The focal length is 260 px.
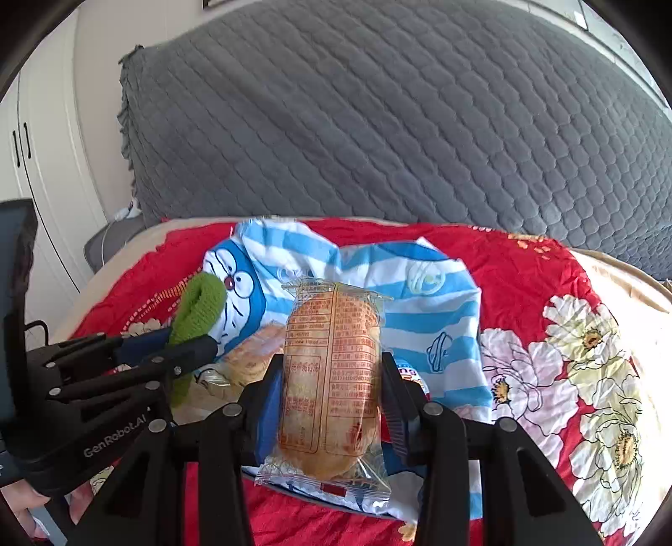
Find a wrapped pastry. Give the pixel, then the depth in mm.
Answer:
[332,378], 89 mm

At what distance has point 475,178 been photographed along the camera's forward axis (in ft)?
1.240

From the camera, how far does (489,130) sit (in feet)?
1.045

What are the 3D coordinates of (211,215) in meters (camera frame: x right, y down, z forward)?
(-0.308, -0.197, 0.583)

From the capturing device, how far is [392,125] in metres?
0.373

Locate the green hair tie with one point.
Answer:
(198, 311)

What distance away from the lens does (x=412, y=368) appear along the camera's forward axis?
20.8 cm

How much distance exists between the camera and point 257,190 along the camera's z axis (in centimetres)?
52.1

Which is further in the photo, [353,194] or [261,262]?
[353,194]

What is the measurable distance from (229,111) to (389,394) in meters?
0.590

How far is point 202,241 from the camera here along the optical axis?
417mm

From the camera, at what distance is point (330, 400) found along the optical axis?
86 millimetres

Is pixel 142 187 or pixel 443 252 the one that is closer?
pixel 443 252

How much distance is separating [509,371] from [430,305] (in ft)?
0.337

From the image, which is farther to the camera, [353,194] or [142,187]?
[142,187]

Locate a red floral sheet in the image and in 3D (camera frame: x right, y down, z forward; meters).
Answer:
[538,277], at (0.268, -0.020, 0.260)

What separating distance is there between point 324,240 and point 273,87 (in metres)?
0.372

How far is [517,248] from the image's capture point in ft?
1.017

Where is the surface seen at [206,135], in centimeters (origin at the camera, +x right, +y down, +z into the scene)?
(-29.0, -35.8, 45.6)

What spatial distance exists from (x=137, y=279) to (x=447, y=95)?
61.0 cm
